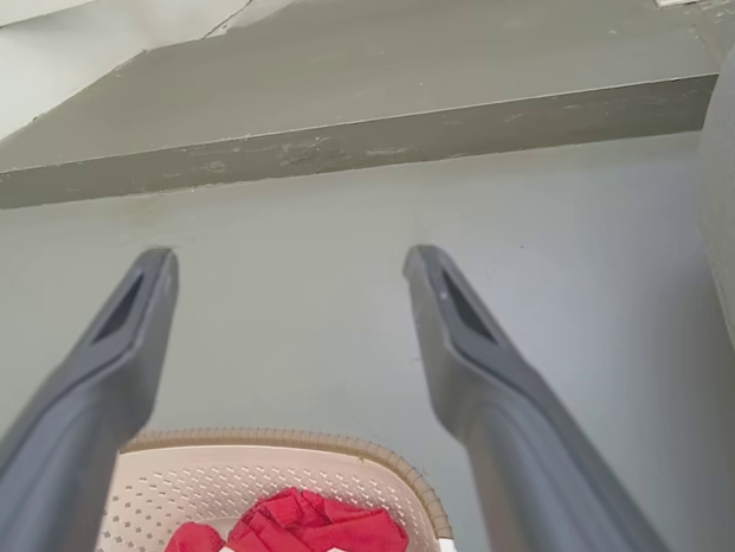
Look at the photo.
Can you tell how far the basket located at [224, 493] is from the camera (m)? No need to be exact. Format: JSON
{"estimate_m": 0.44}
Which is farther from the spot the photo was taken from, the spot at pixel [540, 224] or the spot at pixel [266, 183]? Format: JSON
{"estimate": "spot at pixel [266, 183]"}
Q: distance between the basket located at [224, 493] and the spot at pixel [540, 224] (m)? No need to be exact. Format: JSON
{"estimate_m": 0.39}
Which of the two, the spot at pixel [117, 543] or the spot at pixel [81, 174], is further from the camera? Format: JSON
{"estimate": "spot at pixel [81, 174]"}
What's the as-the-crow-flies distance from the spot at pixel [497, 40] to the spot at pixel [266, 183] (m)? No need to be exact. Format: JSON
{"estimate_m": 0.32}
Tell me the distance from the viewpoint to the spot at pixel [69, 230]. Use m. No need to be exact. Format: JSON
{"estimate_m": 0.76}
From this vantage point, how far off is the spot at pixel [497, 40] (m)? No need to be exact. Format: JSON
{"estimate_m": 0.67}
